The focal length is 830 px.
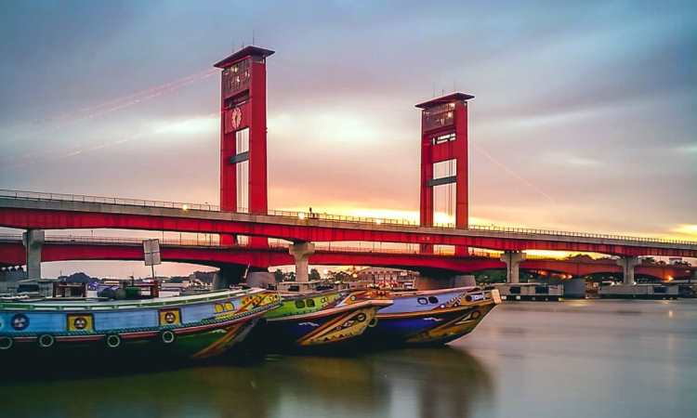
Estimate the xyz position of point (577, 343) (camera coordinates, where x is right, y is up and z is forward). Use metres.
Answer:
(13.88, -8.14, 50.44)

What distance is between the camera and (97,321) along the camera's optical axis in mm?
32188

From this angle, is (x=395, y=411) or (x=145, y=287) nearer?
(x=395, y=411)

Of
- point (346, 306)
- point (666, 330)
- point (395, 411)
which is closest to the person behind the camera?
point (395, 411)

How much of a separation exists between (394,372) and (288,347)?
22.3 feet

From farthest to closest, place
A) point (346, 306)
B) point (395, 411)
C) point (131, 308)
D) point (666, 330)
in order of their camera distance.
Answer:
point (666, 330)
point (346, 306)
point (131, 308)
point (395, 411)

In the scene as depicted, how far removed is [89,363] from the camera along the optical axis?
32.5 m

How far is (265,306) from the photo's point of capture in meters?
36.0

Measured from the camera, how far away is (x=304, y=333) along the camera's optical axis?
3919 cm

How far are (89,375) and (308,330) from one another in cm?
1063

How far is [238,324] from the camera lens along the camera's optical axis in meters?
35.1

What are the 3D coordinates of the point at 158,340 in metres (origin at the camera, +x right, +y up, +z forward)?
(-7.57, -5.24, 33.16)

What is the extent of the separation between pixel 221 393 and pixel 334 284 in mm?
41472

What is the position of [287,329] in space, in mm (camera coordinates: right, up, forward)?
(-2874, -5683, 39312)

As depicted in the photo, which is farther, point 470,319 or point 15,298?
point 470,319

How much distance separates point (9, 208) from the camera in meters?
69.6

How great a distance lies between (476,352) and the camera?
43.2 metres

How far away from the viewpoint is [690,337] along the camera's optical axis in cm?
5550

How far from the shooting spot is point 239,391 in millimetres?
29969

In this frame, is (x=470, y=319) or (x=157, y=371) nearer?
(x=157, y=371)

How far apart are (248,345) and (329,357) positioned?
4.23 m

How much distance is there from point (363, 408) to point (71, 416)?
9.32 metres

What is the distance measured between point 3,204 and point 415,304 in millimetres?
41979
